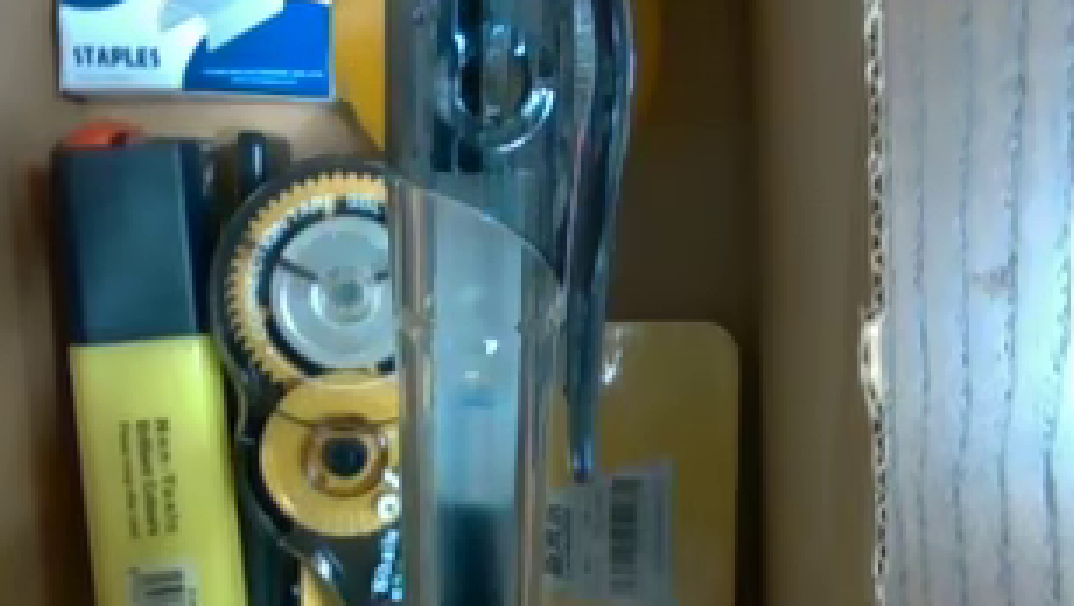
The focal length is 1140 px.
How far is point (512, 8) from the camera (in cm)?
6.8
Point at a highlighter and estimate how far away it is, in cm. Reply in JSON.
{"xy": [131, 194], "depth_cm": 19.1}
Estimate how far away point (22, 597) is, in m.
0.200
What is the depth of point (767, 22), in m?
0.174
